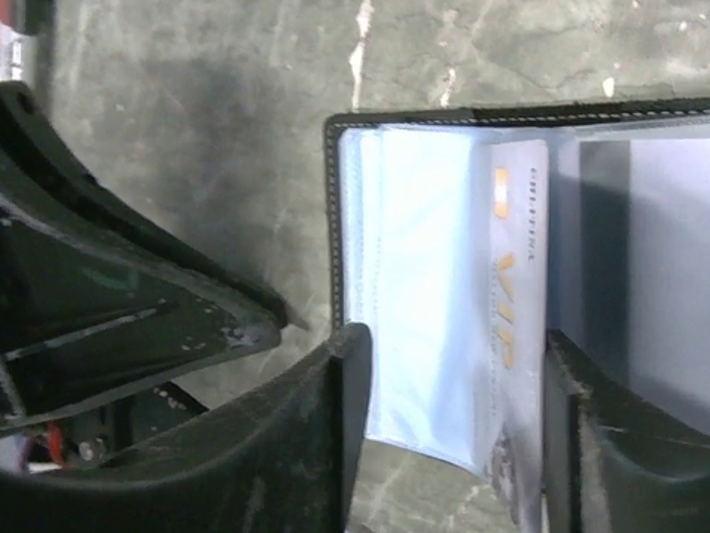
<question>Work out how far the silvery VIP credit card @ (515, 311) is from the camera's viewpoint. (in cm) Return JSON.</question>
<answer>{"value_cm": 13.7}</answer>
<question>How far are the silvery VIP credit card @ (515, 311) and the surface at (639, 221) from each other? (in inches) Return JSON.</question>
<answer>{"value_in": 1.3}</answer>
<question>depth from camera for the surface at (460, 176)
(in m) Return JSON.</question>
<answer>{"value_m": 0.147}</answer>
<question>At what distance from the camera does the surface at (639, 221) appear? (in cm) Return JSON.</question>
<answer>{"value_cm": 12.1}</answer>
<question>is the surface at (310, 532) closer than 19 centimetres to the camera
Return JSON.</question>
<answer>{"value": true}</answer>
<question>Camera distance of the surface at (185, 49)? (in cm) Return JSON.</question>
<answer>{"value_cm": 27.0}</answer>
